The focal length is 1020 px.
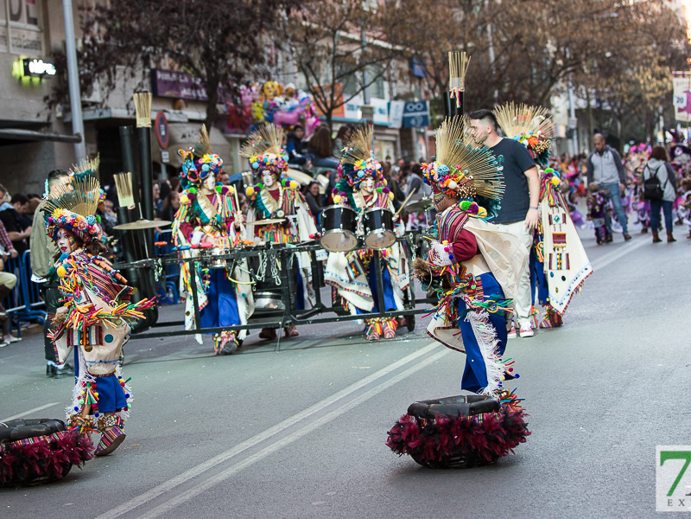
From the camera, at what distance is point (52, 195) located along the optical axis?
24.8ft

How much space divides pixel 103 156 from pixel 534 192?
18.6 metres

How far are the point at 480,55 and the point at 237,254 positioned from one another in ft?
94.1

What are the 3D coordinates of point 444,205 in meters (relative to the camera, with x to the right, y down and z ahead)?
(0.63, -0.34, 6.53)

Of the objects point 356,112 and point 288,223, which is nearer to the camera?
point 288,223

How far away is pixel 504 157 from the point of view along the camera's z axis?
9531 millimetres

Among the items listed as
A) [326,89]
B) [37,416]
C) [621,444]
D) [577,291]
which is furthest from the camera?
[326,89]

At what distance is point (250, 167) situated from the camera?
40.0 ft

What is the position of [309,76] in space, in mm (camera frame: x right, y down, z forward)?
(-1246, -6351, 35614)

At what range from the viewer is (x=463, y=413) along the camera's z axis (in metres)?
5.50

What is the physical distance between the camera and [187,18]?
19.6 meters

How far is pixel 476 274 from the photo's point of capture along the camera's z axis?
6.37 m

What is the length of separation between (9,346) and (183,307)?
315 centimetres

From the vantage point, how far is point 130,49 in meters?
20.5

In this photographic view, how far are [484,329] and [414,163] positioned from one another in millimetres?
13655

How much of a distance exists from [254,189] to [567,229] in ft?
11.8

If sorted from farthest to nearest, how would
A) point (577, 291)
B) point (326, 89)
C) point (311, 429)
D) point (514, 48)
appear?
point (514, 48)
point (326, 89)
point (577, 291)
point (311, 429)

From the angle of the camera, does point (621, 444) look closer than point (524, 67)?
Yes

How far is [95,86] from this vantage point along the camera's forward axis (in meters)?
24.6

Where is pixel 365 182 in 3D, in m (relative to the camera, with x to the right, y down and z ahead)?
(0.22, -0.85, 11.24)

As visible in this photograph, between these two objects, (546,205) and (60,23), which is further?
(60,23)

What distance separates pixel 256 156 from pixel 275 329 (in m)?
2.06

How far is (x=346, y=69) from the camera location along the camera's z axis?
36.6 metres
